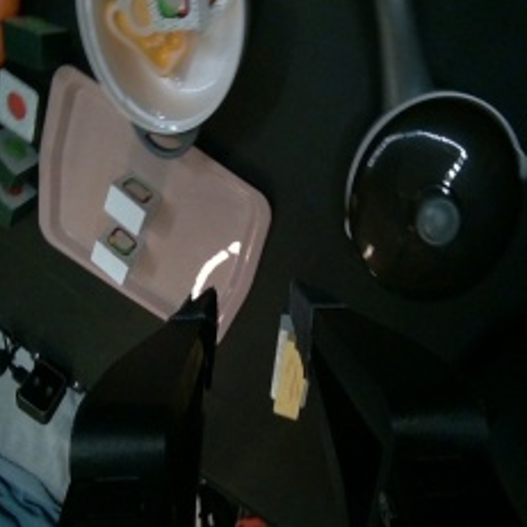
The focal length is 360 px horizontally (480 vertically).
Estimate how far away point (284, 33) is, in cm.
24.6
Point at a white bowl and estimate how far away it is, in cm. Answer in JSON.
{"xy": [183, 101], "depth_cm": 25.2}
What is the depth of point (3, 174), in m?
0.31
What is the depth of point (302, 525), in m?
0.41
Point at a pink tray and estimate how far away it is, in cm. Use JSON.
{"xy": [206, 213], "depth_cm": 30.3}
